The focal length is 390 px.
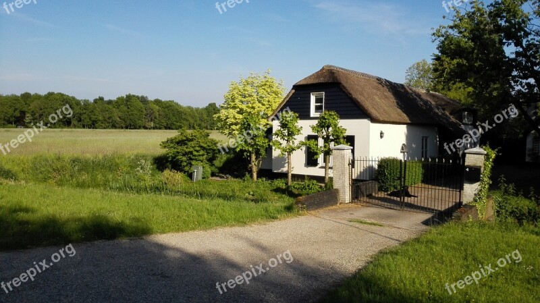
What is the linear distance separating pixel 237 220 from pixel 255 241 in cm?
190

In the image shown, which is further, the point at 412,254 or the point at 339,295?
the point at 412,254

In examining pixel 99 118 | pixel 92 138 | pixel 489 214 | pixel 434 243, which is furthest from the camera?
pixel 99 118

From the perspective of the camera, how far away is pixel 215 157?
2484 cm

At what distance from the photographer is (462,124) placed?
27.1m

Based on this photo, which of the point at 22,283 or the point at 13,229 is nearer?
the point at 22,283

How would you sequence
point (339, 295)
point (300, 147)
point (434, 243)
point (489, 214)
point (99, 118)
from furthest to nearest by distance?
point (99, 118)
point (300, 147)
point (489, 214)
point (434, 243)
point (339, 295)

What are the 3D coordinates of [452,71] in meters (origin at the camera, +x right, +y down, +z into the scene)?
(9.14, -4.02, 19.34)

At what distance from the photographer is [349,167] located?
13.7 m

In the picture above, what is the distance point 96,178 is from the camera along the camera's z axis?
20.4 meters

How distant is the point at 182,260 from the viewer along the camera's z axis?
6.96 metres

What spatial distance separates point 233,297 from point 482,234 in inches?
241

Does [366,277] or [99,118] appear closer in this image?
[366,277]

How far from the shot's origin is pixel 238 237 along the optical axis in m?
8.76

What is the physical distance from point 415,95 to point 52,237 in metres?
24.0

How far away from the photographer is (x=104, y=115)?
2879 inches

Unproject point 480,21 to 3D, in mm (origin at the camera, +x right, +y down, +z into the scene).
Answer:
(9705, -5982, 17844)

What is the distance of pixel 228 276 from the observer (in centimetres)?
623

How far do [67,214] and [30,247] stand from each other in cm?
262

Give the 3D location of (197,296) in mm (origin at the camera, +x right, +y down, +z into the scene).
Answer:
(-1016, 2031, 5410)

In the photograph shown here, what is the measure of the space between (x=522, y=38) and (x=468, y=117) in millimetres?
12154

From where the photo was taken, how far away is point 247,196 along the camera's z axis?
16703 millimetres

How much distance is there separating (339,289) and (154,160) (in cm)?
2118
